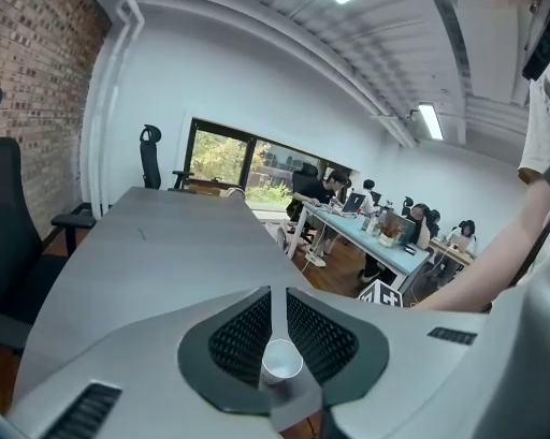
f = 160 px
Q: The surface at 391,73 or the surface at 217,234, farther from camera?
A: the surface at 391,73
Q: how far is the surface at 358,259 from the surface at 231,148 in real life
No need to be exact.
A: about 2.7 m
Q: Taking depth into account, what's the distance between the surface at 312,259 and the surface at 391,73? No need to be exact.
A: about 3.1 m
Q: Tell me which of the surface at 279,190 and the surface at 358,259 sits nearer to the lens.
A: the surface at 358,259
